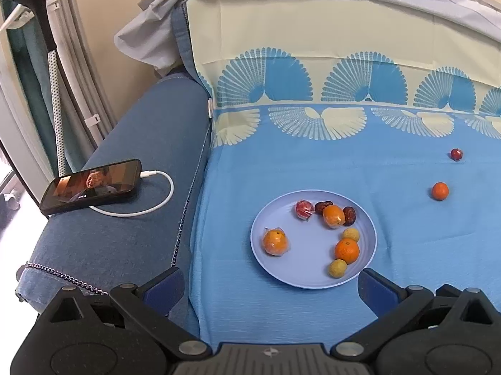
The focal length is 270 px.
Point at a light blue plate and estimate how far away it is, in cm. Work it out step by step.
Location: (303, 266)
Opposite edges: (250, 239), (376, 239)
Size in pixels = 376 - 250 = 126 px
True size ≈ 20.2 cm
Distance = focal length * true size / size in pixels = 270 * 20.2 / 126 = 43.3 cm
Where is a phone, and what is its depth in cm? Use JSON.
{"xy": [110, 183], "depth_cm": 31.1}
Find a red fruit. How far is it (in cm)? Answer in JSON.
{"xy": [303, 207], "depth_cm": 45.5}
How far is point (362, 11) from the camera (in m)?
0.570
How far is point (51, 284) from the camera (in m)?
0.206
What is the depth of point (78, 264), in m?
0.236
